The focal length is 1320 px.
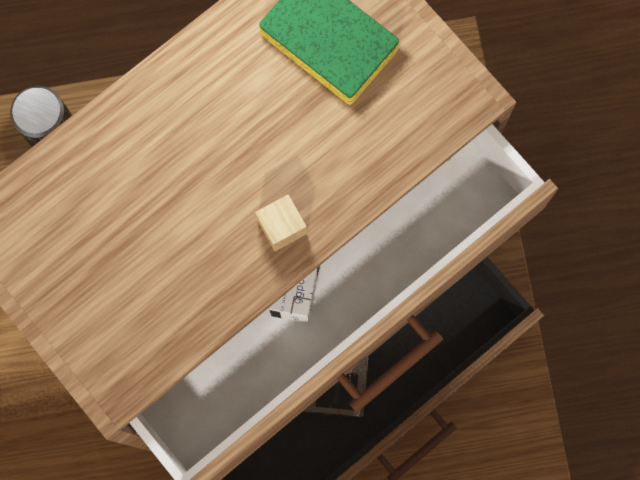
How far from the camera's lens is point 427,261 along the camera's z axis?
1.266 metres

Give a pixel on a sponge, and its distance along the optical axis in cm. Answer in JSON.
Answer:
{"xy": [331, 42], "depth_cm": 117.8}

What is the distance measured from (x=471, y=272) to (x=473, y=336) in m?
0.082

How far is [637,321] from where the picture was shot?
2.392 metres

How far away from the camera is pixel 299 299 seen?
1.213m

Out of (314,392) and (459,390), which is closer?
(314,392)

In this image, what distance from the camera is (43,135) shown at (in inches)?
63.45

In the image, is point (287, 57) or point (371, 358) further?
point (371, 358)

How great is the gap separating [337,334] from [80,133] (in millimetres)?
304

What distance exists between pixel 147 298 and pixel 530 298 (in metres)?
0.673

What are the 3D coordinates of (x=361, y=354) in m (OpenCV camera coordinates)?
(0.037, 0.102, 1.177)

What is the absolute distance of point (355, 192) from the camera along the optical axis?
1178mm

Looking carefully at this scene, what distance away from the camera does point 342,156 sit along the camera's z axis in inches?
46.65

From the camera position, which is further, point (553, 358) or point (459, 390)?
point (553, 358)

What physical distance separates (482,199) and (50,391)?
67.5 centimetres

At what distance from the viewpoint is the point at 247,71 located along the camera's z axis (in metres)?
1.201

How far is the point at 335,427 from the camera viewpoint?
1642 mm

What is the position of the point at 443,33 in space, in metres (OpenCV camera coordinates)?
(0.113, -0.189, 1.206)
